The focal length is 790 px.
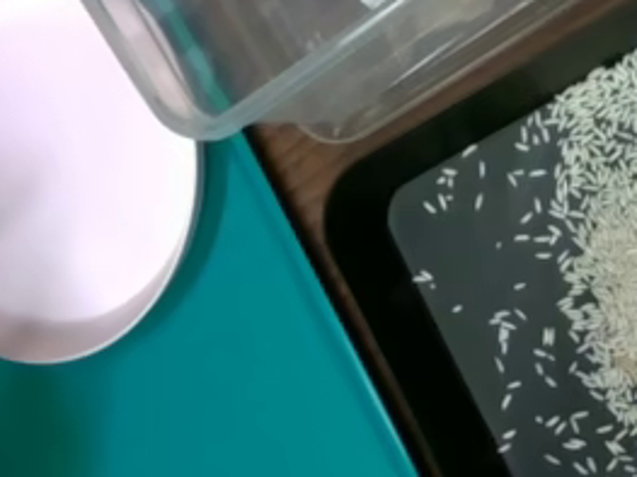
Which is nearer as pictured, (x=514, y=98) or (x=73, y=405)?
(x=514, y=98)

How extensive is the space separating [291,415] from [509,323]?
0.352 ft

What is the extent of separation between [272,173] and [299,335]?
7.1 cm

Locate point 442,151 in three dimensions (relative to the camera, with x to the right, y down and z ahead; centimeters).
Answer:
(5.0, -3.4, 31.2)

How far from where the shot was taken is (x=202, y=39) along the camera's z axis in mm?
328

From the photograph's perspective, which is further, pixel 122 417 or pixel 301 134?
pixel 122 417

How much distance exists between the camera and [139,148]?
36.7 cm

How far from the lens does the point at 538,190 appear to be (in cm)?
29.6

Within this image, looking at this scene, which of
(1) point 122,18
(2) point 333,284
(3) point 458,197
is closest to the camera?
(1) point 122,18

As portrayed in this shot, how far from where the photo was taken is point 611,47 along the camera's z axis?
0.921 ft

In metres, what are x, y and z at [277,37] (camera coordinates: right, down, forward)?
(-0.015, -0.082, 0.334)

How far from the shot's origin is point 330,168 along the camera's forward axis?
0.335 m

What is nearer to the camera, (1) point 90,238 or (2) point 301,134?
(2) point 301,134

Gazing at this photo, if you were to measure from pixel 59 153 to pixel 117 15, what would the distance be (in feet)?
0.498

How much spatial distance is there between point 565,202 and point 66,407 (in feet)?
0.863

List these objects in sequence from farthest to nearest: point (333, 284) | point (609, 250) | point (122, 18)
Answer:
point (333, 284), point (609, 250), point (122, 18)

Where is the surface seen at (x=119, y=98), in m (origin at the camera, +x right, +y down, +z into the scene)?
(-0.086, -0.062, 0.370)

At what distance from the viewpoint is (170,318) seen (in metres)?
0.372

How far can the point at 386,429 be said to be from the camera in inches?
12.54

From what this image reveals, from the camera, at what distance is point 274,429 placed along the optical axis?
35.2cm

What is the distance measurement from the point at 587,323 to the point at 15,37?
11.41 inches

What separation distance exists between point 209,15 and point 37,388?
0.206 metres

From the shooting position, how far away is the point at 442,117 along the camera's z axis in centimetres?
31.1
